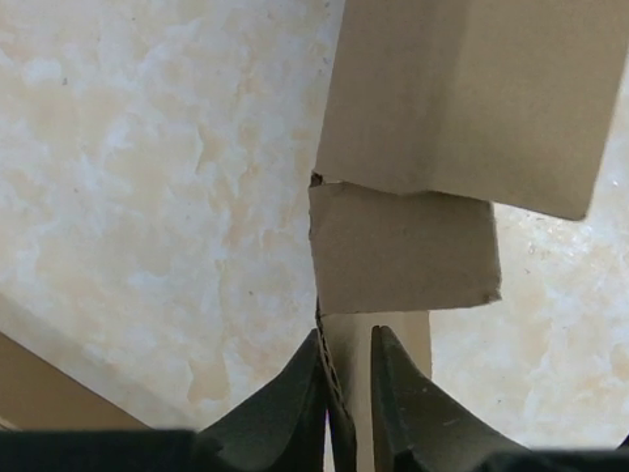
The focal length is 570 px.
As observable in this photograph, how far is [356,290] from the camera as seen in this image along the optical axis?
11.5 centimetres

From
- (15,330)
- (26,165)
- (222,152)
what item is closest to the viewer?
(222,152)

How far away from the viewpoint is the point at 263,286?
0.348 m

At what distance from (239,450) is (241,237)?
0.275 m

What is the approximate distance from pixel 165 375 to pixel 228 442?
0.318 meters

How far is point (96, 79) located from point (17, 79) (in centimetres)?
5.0

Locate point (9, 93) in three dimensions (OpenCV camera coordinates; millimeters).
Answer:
(-181, -85, 352)

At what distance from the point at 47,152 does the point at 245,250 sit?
134mm

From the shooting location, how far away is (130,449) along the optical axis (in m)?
0.033

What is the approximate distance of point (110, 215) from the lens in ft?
1.171

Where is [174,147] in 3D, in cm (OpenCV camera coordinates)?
(-8.1, -5.2, 34.0)

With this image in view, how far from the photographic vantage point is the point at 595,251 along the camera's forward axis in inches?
12.04

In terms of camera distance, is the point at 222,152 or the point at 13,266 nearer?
the point at 222,152

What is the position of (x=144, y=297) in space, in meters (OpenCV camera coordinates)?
(-0.107, 0.039, 0.365)

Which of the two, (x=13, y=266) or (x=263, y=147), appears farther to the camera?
(x=13, y=266)

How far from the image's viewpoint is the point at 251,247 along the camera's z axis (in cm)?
34.4

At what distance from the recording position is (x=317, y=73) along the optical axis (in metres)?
0.316

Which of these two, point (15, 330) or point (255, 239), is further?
point (15, 330)

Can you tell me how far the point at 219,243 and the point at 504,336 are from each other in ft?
0.590

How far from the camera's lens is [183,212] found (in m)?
0.348

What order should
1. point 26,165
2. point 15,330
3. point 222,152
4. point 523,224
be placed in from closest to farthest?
point 523,224, point 222,152, point 26,165, point 15,330

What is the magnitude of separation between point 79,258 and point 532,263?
27.8 centimetres

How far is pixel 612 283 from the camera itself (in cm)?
30.8
